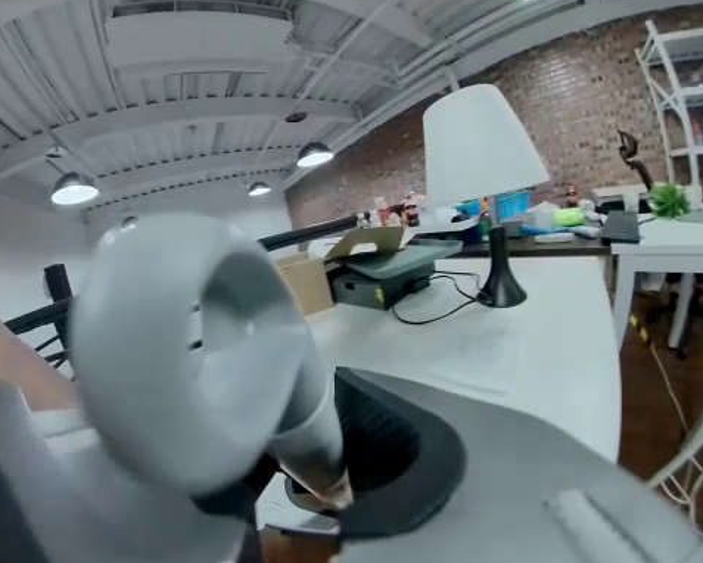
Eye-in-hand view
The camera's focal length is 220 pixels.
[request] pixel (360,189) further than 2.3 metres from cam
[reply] Yes.
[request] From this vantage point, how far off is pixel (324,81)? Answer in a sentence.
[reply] It's about 2.45 metres away.
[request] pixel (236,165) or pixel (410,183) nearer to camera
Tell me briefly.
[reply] pixel (410,183)
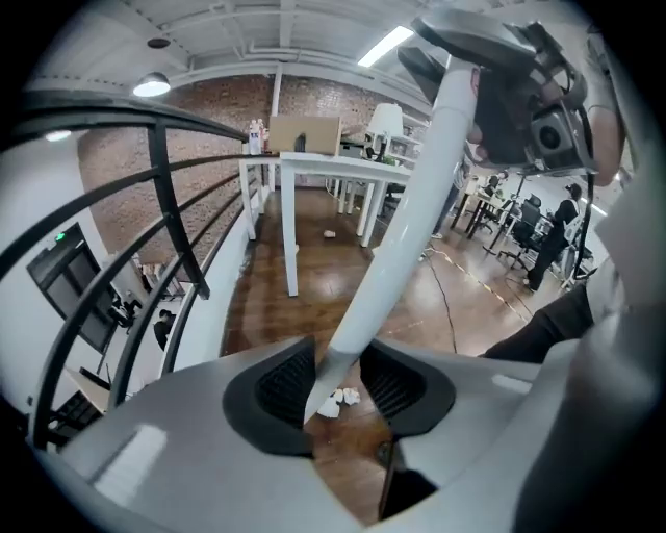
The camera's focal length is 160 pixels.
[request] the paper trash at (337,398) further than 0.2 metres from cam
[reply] Yes.
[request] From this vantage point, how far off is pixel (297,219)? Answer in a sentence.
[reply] It's about 1.91 metres away.
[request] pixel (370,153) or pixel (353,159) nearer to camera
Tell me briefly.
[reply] pixel (353,159)
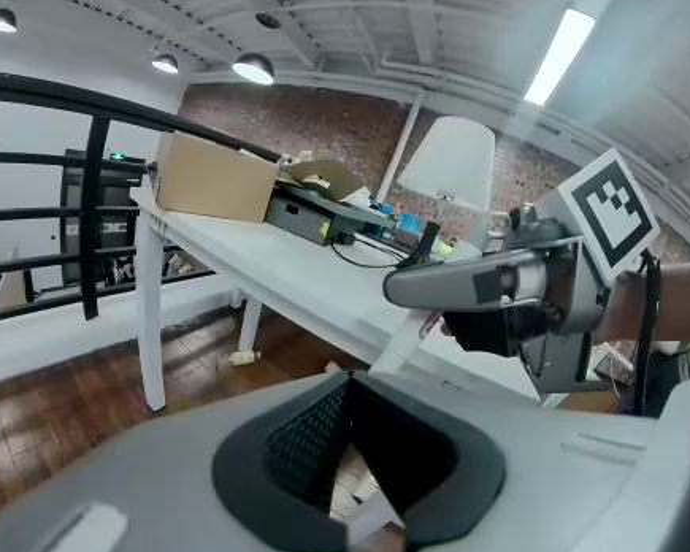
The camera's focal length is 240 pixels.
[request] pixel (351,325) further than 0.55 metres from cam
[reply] No.
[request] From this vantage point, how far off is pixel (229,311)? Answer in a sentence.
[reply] It's about 1.41 metres away.
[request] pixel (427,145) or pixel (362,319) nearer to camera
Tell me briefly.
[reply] pixel (362,319)
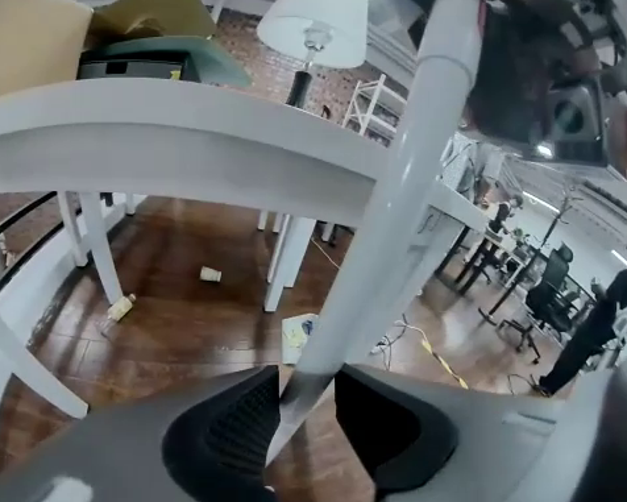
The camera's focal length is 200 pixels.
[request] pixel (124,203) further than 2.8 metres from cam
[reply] No.
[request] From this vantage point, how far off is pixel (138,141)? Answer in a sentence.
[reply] It's about 0.09 metres away.
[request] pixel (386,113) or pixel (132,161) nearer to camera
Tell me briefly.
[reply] pixel (132,161)
